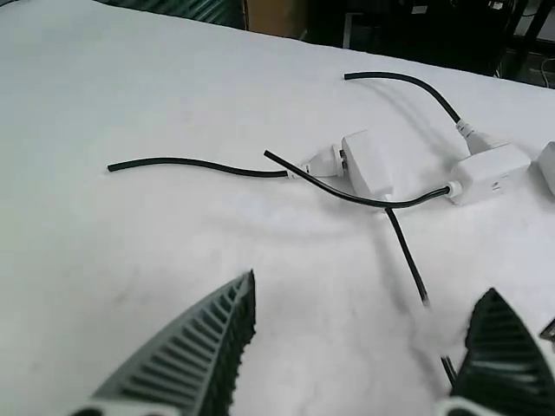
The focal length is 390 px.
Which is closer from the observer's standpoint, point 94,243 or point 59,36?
point 94,243

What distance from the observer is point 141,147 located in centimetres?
26.3

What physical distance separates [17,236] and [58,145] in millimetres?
70

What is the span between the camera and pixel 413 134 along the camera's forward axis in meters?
0.274

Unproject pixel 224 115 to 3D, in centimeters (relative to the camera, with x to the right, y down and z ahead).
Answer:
(-3.2, -6.3, 28.4)

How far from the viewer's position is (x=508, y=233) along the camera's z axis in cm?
23.6

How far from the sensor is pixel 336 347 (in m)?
0.192

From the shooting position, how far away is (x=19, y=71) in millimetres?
311

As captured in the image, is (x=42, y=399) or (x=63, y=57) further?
(x=63, y=57)

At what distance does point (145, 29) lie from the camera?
0.349 meters

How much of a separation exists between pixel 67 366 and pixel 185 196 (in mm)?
107

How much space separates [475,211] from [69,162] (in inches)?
10.14

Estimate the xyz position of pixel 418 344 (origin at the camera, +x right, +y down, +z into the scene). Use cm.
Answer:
(7.4, 6.9, 19.5)

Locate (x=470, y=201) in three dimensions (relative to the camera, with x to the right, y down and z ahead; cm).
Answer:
(12.2, -0.1, 23.9)

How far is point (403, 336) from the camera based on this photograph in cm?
19.7

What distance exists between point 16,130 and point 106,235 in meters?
0.116

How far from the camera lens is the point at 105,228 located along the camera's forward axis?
22.6 cm

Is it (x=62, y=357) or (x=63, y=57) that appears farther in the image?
(x=63, y=57)

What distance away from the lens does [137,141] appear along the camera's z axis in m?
0.266

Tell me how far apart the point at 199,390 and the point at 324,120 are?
0.753 feet

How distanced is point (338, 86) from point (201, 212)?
15.2 cm
